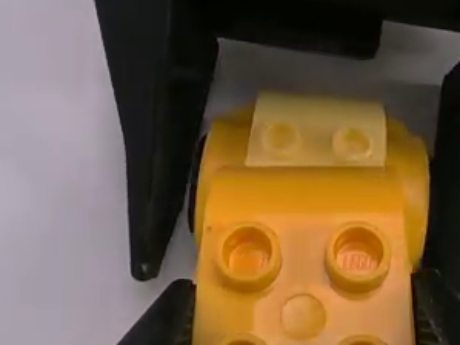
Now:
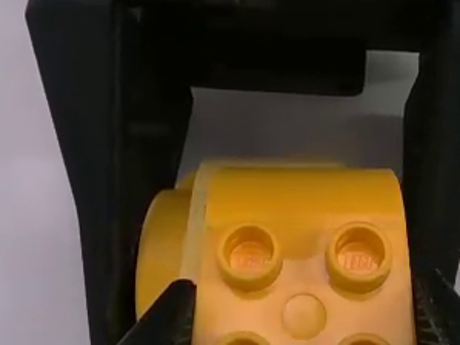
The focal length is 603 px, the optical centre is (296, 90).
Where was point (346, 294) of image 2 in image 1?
moved
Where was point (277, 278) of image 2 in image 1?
moved
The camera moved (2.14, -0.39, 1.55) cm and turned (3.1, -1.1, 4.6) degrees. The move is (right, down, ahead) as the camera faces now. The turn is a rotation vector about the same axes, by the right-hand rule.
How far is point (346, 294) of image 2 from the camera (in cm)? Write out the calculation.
Match in image 1: it moved, so can't triangulate
Depth by eye ≈ 8.7 cm
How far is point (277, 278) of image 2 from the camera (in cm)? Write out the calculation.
Match in image 1: it moved, so can't triangulate
Depth by eye ≈ 8.9 cm
